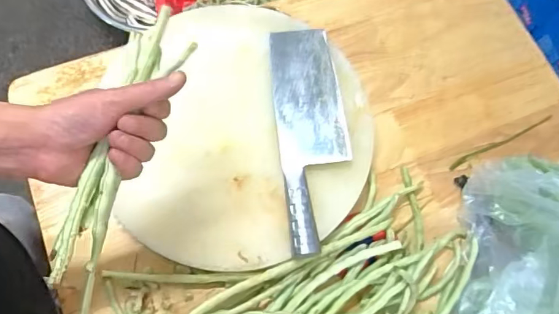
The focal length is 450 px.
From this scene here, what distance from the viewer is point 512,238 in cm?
56.8

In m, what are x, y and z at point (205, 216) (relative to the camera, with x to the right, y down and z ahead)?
(-0.091, 0.073, 0.553)

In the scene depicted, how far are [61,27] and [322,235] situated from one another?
1414 millimetres

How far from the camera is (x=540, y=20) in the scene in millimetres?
1442

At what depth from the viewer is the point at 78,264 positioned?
55.3 centimetres

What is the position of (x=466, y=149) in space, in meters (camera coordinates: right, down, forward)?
(0.268, -0.011, 0.651)

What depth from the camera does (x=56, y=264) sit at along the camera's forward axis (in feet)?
1.20

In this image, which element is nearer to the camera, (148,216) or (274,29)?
(148,216)

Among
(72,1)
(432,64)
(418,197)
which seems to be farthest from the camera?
(72,1)

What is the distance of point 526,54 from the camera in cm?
70.9

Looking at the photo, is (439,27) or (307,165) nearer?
(307,165)

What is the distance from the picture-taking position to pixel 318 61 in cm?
62.9

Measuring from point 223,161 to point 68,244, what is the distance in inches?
9.36

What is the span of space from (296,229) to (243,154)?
0.12 metres

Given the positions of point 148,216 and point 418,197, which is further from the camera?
point 418,197

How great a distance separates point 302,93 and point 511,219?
303 millimetres

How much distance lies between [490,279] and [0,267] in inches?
20.72

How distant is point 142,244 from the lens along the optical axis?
1.884 ft

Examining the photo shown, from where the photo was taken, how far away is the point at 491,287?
1.799 feet

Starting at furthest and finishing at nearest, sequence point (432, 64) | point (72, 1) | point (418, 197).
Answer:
point (72, 1)
point (432, 64)
point (418, 197)

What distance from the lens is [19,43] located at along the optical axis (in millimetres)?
1553

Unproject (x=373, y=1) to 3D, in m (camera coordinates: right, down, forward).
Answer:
(0.149, -0.248, 0.720)

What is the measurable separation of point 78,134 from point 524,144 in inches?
23.51
